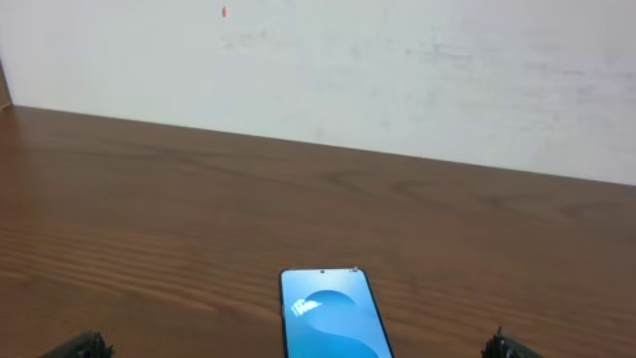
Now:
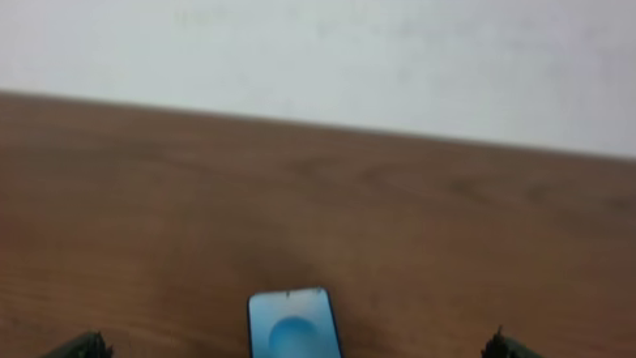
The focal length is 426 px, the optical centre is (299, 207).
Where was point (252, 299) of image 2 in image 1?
[285, 274]
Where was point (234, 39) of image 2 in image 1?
[274, 63]
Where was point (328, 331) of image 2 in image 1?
[367, 304]
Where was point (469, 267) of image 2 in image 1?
[510, 265]
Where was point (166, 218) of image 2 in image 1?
[198, 208]
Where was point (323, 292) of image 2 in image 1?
[359, 271]
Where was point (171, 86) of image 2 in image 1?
[210, 108]
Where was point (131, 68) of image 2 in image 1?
[175, 89]
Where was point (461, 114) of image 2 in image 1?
[488, 141]
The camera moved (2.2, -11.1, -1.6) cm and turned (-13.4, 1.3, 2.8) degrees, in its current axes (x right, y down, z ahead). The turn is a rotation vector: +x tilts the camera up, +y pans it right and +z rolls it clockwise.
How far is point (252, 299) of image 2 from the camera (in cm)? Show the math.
In image 1: (285, 274)
Lens distortion: small
Without the rotation = (285, 274) rotated by (13.4, -1.3, -2.8) degrees = (276, 175)
Disparity in y = 175 - 299 = -124 px
Pixels from centre = 175 - 207 = -32 px
Depth = (focal length × move down - pixels from centre × move ahead) / disparity = (426 × (-11.1) - (-32) × (-1.6)) / (-124) = (-4728.6 - 51.2) / (-124) = -4779.8 / (-124) = 38.5 cm
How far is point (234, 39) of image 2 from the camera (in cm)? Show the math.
In image 1: (274, 63)
Lens distortion: small
Without the rotation = (274, 63) rotated by (13.4, -1.3, -2.8) degrees = (250, -58)
Disparity in y = -58 - 39 = -97 px
Pixels from centre = -58 - 207 = -265 px
Depth = (focal length × move down - pixels from centre × move ahead) / disparity = (426 × (-11.1) - (-265) × (-1.6)) / (-97) = (-4728.6 - 424) / (-97) = -5152.6 / (-97) = 53.1 cm
